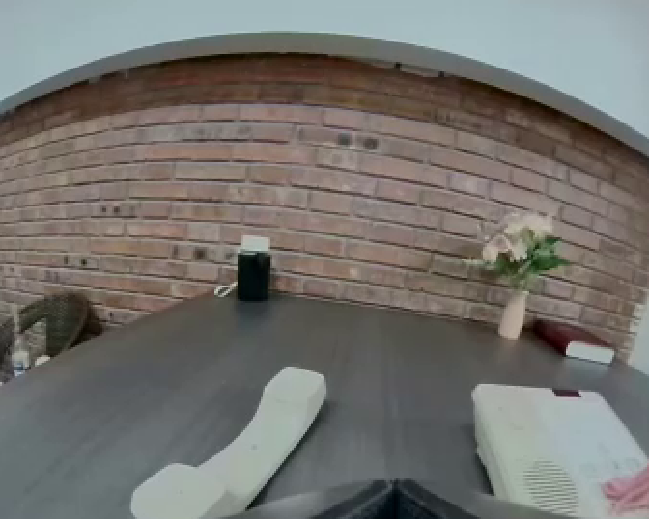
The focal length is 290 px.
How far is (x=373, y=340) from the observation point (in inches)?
20.89

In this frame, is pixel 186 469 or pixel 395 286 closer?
pixel 186 469

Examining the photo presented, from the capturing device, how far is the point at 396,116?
78.0 centimetres

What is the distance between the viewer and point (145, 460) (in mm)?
192

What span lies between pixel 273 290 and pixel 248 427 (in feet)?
2.100

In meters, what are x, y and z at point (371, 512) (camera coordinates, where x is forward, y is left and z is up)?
(0.070, -0.012, -0.081)

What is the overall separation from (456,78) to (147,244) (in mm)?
1037

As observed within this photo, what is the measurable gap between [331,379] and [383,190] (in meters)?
0.576

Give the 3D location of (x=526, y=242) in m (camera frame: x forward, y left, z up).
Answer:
(0.568, -0.448, 0.060)

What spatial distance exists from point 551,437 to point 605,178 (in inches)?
37.74

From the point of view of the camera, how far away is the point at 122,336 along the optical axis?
0.438 m

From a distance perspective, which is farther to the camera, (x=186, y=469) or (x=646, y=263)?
(x=646, y=263)

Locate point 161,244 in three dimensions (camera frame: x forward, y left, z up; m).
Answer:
(0.913, 0.513, 0.064)

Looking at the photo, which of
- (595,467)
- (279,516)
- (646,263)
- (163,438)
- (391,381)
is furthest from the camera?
(646,263)

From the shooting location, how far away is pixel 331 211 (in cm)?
82.3

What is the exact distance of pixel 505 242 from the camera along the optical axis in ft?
1.915

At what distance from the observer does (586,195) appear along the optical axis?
0.688m

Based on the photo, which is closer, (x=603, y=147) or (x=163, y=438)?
(x=163, y=438)

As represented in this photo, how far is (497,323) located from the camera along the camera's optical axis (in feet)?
2.476

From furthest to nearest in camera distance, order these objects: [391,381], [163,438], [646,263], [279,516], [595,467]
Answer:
[646,263], [391,381], [163,438], [595,467], [279,516]

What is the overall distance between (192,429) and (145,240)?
0.846 meters

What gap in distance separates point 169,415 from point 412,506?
274mm

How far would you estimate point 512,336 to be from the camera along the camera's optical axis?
632mm
